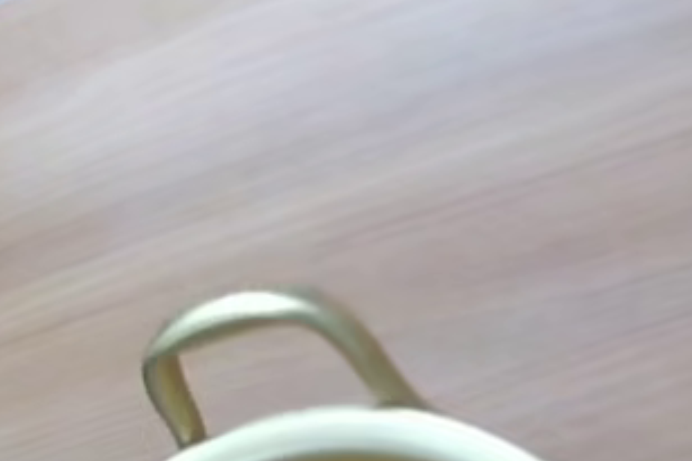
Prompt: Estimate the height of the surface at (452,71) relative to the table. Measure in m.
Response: 0.000 m

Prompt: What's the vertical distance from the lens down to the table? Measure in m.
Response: 0.241 m

